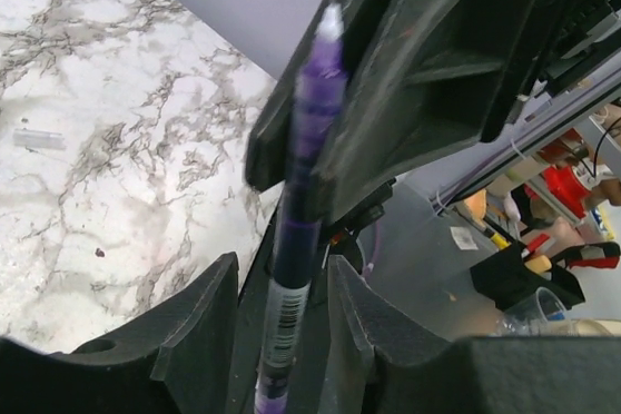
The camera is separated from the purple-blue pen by 81 millimeters.
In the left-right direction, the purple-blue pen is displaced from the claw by 10 millimeters right.
